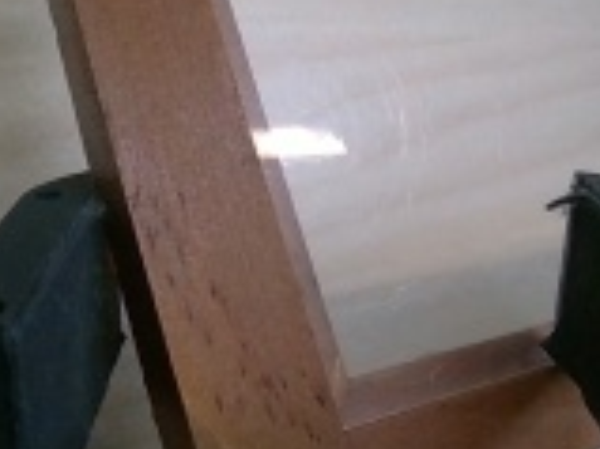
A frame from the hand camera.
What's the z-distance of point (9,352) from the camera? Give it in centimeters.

6.5 cm

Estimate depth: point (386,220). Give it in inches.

6.4 in

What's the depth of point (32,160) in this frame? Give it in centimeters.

12.9 cm

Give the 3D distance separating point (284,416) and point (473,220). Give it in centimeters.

10.8 cm

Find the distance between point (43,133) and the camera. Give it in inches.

5.2 in

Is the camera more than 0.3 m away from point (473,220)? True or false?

False

